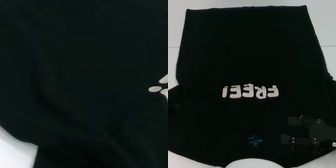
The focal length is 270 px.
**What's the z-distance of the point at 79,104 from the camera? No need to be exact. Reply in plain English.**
The point at 79,104 appears at a camera distance of 28 centimetres.

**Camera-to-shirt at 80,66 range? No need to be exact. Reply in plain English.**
In camera coordinates, the shirt at 80,66 has a depth of 33 centimetres.

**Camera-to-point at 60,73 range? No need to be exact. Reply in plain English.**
Measured from the camera, the point at 60,73 is 31 centimetres away.

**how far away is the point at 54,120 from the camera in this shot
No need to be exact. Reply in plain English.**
The depth of the point at 54,120 is 26 centimetres.

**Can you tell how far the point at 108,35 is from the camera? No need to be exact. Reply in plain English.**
In camera coordinates, the point at 108,35 has a depth of 38 centimetres.

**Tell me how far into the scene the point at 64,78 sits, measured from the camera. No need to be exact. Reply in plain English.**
Measured from the camera, the point at 64,78 is 31 centimetres away.

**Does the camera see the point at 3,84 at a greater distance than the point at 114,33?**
no

